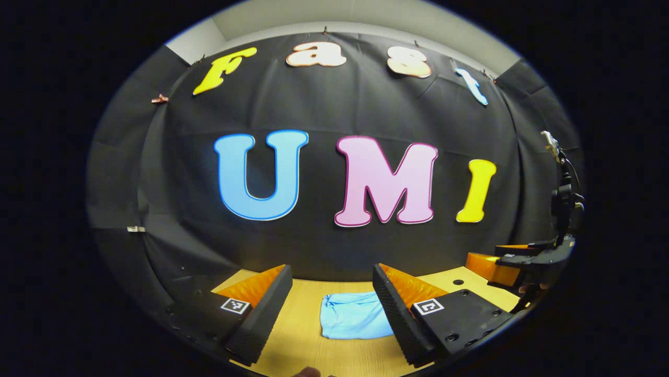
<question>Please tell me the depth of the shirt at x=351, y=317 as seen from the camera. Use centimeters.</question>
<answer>36.0 centimeters</answer>
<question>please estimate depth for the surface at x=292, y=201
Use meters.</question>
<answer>0.499 meters</answer>
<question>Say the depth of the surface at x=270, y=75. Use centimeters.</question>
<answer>47.7 centimeters</answer>
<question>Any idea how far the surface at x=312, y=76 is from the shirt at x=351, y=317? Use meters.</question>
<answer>0.927 meters</answer>
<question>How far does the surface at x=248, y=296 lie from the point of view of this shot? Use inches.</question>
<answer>2.8 inches</answer>
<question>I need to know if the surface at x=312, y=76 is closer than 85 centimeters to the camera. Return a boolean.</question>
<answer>True</answer>
